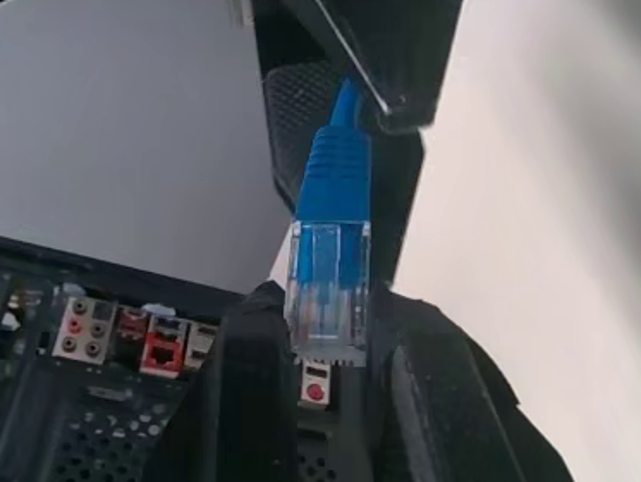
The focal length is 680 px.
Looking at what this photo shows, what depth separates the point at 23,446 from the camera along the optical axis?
10.97 inches

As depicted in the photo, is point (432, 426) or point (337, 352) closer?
point (432, 426)

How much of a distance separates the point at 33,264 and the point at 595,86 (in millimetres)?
269

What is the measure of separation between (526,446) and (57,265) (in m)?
0.32

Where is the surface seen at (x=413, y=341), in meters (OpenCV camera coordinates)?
(0.010, 0.011, 0.076)

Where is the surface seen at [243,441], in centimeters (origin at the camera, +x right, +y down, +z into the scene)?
(-0.7, 1.9, 6.3)

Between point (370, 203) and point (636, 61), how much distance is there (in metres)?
0.17

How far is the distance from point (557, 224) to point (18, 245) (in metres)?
0.26

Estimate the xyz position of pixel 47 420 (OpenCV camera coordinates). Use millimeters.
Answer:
(-121, 80, 289)

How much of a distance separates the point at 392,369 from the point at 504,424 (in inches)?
0.52

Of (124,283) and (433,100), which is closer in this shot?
(433,100)

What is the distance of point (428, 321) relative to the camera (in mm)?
82

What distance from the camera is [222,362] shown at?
0.07 metres

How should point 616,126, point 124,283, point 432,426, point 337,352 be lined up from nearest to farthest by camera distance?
point 432,426
point 337,352
point 616,126
point 124,283

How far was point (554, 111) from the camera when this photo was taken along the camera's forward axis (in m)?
0.27

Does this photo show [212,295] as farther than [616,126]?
Yes

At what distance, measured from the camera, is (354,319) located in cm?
8.8

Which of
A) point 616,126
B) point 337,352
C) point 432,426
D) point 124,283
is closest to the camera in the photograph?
point 432,426

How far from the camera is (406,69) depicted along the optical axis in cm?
7.9

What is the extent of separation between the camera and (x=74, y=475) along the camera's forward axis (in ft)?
0.92

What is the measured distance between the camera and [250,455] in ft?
0.20

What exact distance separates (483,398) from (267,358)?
0.075 feet

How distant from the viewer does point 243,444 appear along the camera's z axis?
0.06 meters
